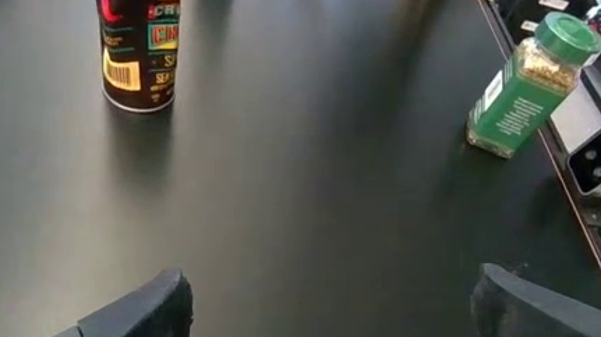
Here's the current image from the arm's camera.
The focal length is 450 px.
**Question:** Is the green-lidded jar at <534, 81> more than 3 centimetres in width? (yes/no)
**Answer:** yes

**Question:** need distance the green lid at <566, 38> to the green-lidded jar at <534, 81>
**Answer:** That's roughly 3.4 centimetres.

